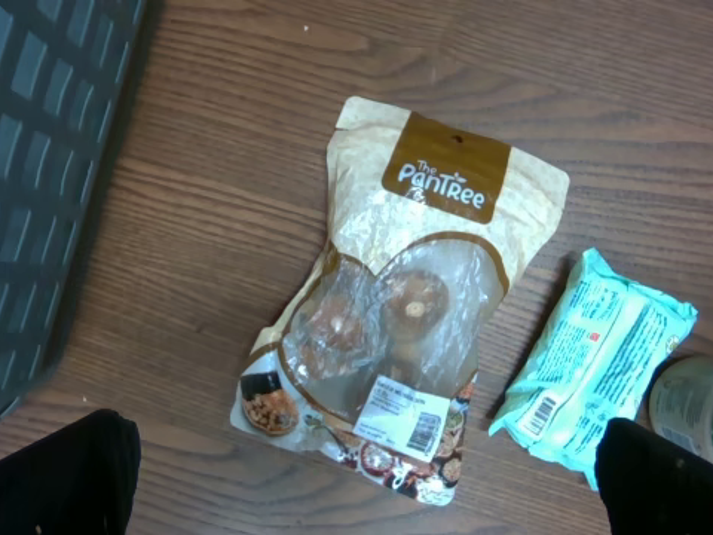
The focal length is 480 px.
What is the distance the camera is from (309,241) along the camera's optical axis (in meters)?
0.318

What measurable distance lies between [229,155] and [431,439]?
220mm

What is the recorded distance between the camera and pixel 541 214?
0.969 feet

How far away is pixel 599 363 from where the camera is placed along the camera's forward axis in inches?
11.17

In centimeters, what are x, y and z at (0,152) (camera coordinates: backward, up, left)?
(-20.0, 4.8, 14.7)

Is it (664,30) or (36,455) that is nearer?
(36,455)

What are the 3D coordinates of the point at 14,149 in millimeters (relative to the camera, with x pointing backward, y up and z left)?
(-207, 51, 147)

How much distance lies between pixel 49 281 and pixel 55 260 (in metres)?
0.012

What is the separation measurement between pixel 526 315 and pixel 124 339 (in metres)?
0.264

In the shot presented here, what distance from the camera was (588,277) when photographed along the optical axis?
0.283 metres

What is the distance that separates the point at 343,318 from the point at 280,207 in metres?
0.091

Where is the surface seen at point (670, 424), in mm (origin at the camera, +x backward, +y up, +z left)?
(-274, -91, -182)

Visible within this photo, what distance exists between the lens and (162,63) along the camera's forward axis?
32.8cm

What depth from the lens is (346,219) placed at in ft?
0.937

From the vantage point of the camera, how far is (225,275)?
0.318 m

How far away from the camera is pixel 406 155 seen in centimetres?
29.5

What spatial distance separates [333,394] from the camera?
28.1 centimetres

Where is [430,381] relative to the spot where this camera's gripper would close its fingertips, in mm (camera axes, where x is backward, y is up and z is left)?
(-181, -31, -42)

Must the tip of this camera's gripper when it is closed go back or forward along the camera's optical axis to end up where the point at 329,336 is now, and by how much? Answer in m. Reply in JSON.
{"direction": "forward", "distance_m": 0.186}

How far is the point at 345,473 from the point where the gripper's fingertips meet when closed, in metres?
0.236

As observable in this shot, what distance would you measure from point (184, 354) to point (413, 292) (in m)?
0.156

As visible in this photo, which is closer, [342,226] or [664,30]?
[342,226]

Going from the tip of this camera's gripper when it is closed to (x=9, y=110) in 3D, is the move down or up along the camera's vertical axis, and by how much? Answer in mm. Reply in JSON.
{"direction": "up", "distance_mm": 98}

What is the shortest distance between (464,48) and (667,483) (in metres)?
0.308

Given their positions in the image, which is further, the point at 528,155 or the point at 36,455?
the point at 528,155

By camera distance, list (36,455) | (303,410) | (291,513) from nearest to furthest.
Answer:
(36,455) → (303,410) → (291,513)

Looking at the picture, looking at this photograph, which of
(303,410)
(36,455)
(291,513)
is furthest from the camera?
(291,513)
